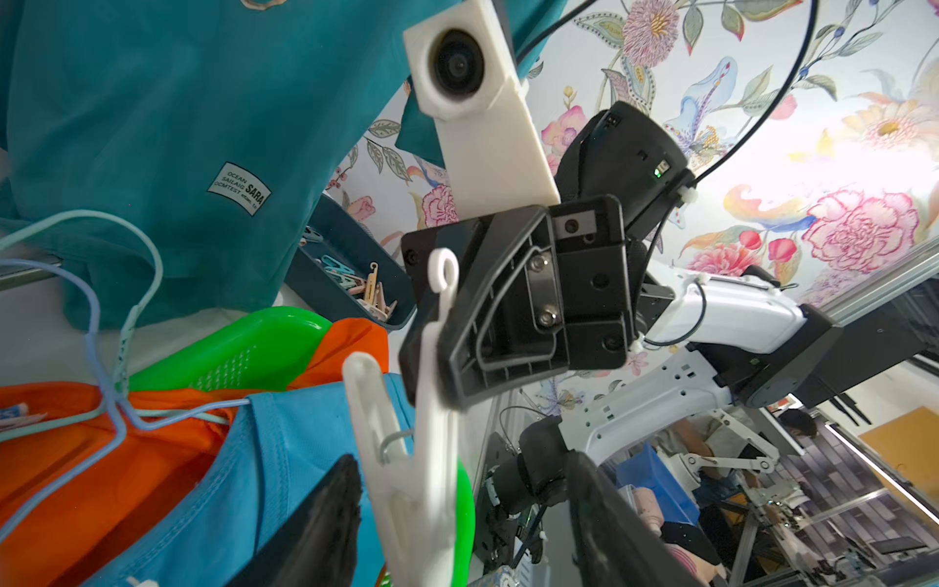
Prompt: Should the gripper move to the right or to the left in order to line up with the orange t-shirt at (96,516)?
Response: left

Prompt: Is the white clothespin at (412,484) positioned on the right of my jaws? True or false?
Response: false

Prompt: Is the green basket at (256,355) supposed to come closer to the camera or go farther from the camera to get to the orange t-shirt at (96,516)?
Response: closer

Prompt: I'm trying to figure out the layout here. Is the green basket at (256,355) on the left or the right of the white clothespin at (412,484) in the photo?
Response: left

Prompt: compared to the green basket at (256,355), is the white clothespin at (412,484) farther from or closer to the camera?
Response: closer

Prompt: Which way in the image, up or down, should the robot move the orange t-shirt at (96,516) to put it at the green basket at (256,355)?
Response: up

